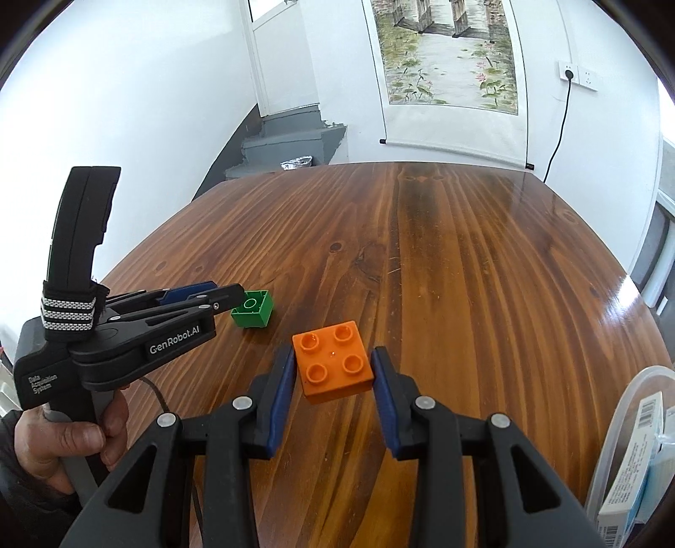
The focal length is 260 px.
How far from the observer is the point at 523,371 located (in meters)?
0.167

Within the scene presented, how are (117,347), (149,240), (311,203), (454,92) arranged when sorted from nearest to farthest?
(117,347) → (311,203) → (149,240) → (454,92)

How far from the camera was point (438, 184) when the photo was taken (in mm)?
475

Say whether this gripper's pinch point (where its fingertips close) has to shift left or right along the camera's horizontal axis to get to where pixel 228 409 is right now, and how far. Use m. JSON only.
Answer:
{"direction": "left", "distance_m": 0.035}

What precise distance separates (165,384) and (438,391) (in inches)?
10.16

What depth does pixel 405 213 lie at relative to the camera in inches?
15.47

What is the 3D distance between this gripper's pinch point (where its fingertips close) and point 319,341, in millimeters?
16

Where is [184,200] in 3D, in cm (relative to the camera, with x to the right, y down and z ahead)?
(-105.1, -62.6, 156.7)

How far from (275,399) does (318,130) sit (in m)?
1.578

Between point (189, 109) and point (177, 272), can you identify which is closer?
point (177, 272)

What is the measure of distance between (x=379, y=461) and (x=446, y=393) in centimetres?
7.2

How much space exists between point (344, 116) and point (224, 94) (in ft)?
3.252

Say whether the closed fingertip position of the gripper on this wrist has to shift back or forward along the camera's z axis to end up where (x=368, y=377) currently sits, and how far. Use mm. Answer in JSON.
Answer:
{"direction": "back", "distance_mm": 22}

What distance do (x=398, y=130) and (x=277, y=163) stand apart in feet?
2.842

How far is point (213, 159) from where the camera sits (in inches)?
63.97

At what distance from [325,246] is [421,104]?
1088 millimetres

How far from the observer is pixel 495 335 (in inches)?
7.88

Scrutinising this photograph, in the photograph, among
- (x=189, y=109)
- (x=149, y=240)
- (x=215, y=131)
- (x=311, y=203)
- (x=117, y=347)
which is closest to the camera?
(x=117, y=347)

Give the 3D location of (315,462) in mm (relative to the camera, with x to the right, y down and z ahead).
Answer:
(-11, 121, 151)

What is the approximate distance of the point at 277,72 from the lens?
55.57 inches

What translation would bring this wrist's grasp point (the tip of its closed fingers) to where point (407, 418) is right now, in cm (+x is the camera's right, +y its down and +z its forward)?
(2.3, 0.5, -5.6)

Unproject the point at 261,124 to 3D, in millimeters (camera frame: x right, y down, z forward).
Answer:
(-594, -1385, 1817)

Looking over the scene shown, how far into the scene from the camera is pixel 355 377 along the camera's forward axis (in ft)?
0.354

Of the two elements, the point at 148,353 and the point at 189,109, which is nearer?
the point at 148,353

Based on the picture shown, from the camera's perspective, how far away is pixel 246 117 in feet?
5.490

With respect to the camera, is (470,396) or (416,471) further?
(470,396)

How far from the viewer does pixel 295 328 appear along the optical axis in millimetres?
250
